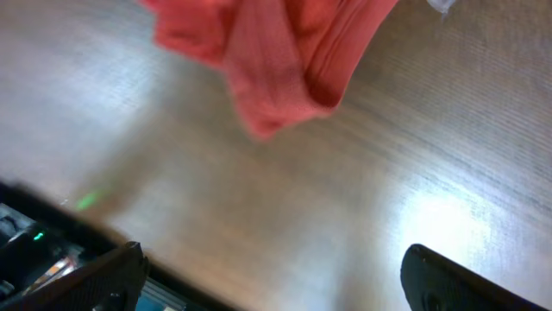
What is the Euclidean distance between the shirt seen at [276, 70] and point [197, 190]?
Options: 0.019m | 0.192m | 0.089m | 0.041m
0.192m
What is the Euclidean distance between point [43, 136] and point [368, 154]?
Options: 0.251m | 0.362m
0.362m
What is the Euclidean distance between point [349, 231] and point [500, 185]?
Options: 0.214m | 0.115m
0.115m
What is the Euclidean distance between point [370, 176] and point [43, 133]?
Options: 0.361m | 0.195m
0.361m
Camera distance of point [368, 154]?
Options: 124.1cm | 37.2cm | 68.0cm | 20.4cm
20.4cm
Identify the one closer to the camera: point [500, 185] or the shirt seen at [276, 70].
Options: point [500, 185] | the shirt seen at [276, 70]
the shirt seen at [276, 70]
